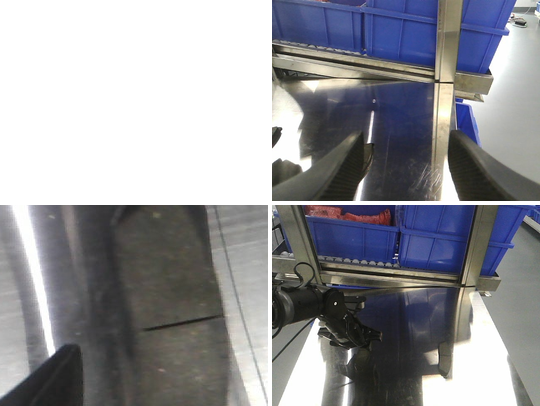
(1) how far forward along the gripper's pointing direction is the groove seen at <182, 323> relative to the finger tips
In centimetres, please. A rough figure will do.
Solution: 4 centimetres
